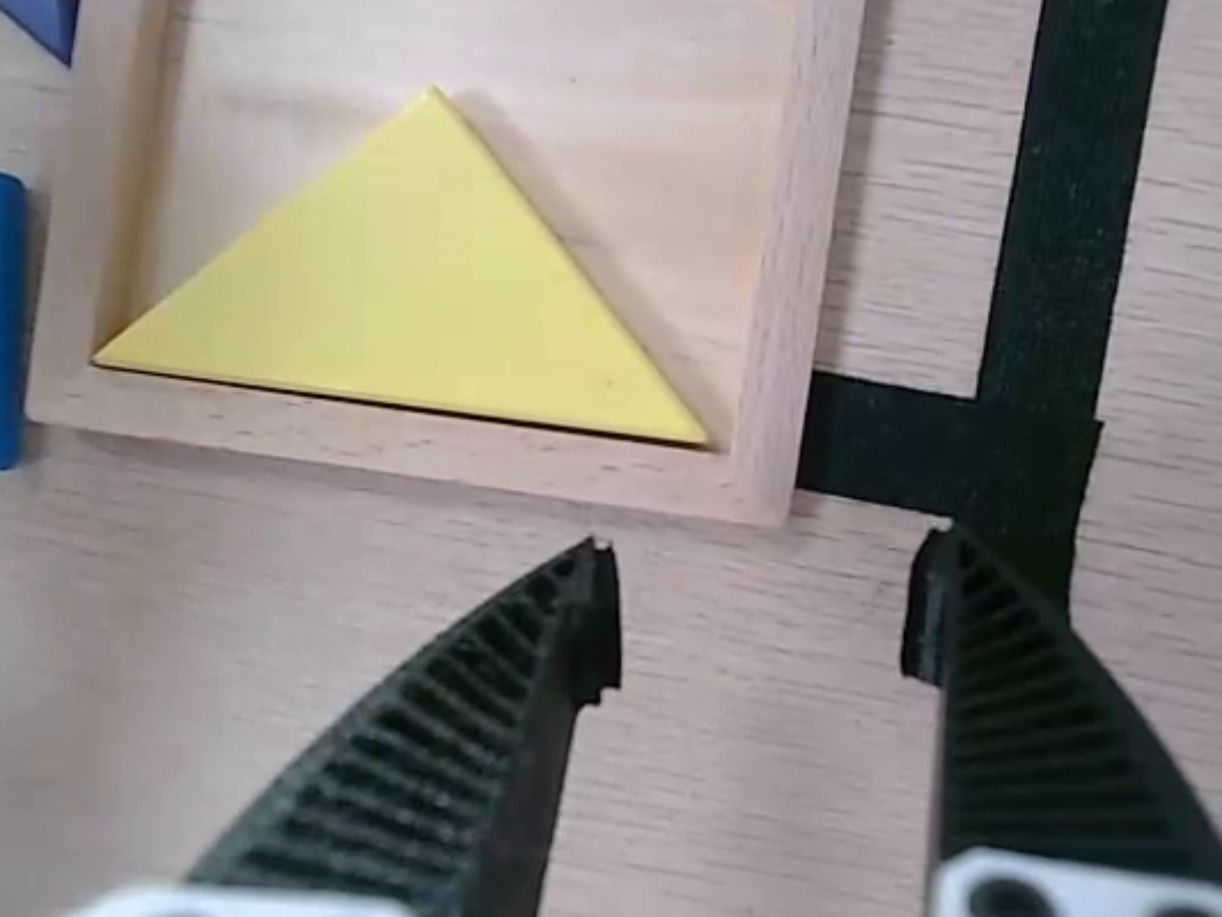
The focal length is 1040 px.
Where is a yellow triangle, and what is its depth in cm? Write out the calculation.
Pixel: (423, 290)
Opposite edges: (403, 407), (445, 96)
Size in pixels = √((445 - 403)² + (407 - 96)²) = 314 px
Real size ≈ 4.8 cm
Distance = focal length × real size / size in pixels = 1040 × 4.8 / 314 = 15.9 cm
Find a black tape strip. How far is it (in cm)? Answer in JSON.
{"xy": [1085, 200], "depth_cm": 16.1}
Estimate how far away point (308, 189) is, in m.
0.159
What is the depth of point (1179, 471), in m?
0.161
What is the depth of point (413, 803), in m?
0.086
